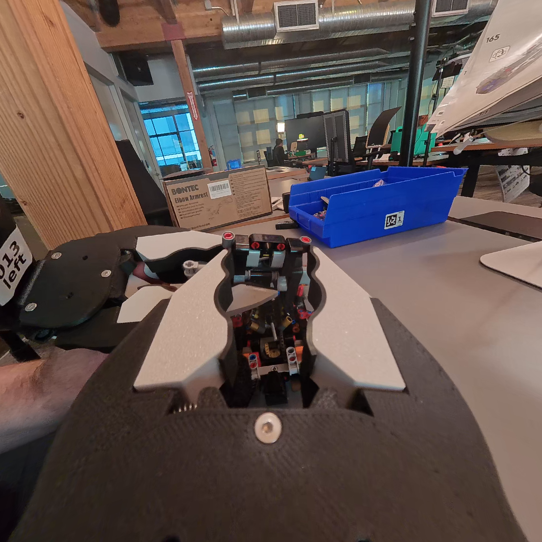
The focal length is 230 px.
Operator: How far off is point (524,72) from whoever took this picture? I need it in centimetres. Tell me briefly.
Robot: Somewhere near 24 centimetres.
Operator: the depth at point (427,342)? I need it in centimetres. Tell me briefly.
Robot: 22 centimetres from the camera.
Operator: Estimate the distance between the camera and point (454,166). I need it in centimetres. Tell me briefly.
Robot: Roughly 188 centimetres from the viewpoint.
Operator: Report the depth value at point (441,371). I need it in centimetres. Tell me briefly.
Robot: Maybe 7 centimetres.
